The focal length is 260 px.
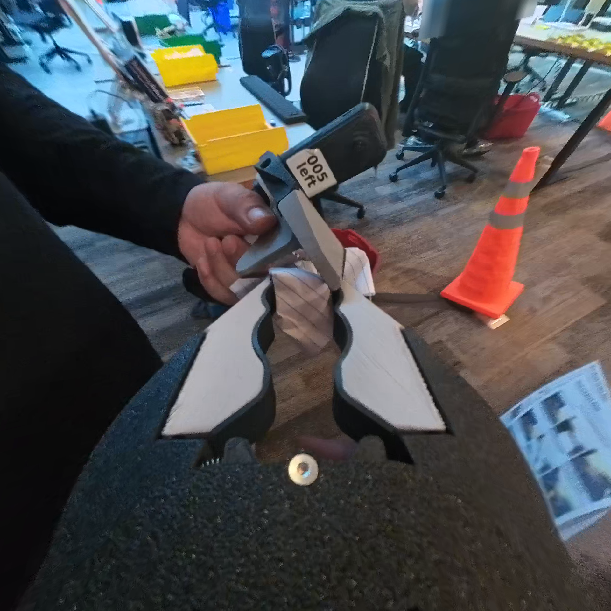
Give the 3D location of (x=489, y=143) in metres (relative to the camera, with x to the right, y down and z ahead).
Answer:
(1.803, -1.591, 2.510)

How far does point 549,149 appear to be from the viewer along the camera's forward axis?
2445 mm

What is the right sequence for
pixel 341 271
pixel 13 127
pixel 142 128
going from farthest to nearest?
pixel 142 128 > pixel 13 127 > pixel 341 271

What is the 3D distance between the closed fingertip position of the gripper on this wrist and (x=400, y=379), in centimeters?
8.9

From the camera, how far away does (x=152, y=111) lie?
82.7cm

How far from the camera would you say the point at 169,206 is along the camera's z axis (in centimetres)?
23.1

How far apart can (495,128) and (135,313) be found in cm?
343.0

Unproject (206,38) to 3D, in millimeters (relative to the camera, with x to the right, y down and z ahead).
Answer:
(-611, -1642, 1579)

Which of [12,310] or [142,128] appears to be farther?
[142,128]

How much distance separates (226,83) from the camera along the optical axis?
1.32 metres

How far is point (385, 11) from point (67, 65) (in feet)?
16.89

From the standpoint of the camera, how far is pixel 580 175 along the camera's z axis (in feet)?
7.12

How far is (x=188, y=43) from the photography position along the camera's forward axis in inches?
61.83

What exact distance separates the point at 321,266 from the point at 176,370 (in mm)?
75

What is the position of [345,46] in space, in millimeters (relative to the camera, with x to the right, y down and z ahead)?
(195, -1253, 1243)

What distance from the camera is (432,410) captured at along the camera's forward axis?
68 mm

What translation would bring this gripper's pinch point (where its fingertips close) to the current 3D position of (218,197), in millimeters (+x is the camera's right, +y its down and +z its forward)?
(-69, -71, 50)

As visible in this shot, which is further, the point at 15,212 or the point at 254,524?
the point at 15,212

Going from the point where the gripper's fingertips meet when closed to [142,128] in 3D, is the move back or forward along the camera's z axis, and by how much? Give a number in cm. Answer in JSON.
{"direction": "forward", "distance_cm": 84.5}

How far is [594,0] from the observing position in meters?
1.60

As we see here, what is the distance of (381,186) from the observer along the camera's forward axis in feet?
6.78

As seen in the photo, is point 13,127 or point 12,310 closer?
point 12,310

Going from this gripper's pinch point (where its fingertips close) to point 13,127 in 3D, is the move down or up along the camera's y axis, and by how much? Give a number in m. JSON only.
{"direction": "up", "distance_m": 0.140}

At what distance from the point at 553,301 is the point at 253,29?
106.62 inches

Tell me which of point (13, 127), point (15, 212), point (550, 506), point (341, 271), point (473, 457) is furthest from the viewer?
point (550, 506)

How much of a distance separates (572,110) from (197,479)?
4.88 metres

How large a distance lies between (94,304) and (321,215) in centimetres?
165.8
